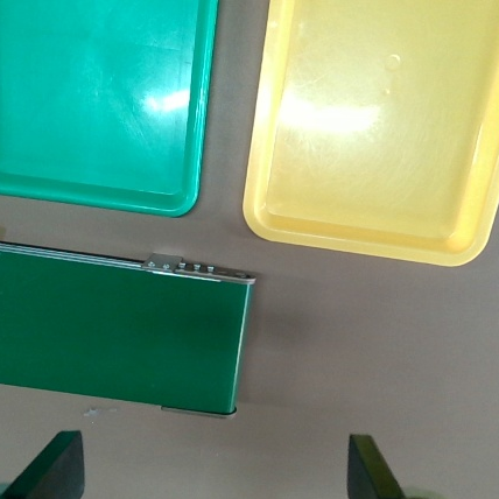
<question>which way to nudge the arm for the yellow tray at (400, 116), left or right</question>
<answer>right</answer>
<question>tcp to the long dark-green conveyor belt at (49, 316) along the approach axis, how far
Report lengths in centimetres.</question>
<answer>approx. 30.6 cm</answer>
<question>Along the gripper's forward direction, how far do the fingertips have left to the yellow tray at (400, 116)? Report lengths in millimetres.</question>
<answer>approx. 331 mm</answer>
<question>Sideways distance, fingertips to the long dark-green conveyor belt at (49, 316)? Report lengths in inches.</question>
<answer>left 7.7 in</answer>
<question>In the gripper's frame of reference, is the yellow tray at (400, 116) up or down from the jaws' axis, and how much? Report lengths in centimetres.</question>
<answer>up 19.7 cm</answer>
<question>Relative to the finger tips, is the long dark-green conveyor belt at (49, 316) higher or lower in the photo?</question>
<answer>higher</answer>
